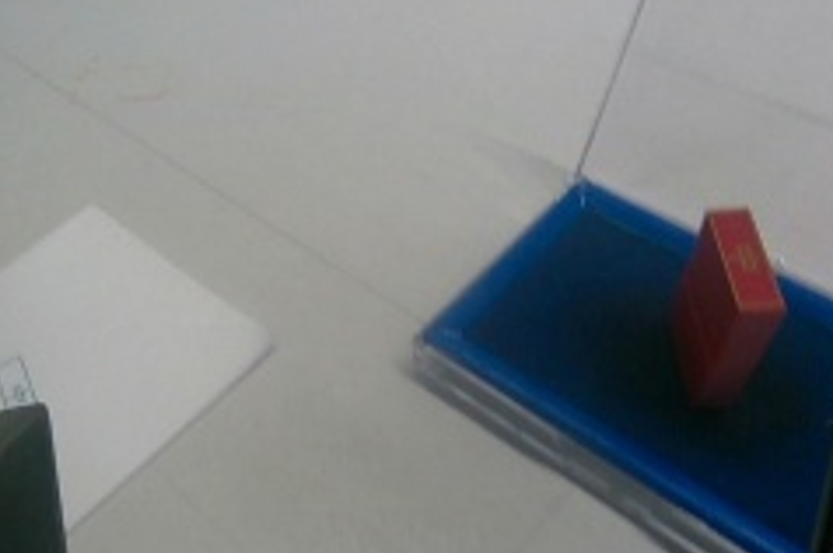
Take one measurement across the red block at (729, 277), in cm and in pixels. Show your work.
Actual size ≈ 4.9 cm
Edge pixels: (729, 208), (729, 400)
Size in pixels = 400 − 208 = 192 px
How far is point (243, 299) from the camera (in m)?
0.261
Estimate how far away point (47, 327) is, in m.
0.262
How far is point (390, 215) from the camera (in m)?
0.277
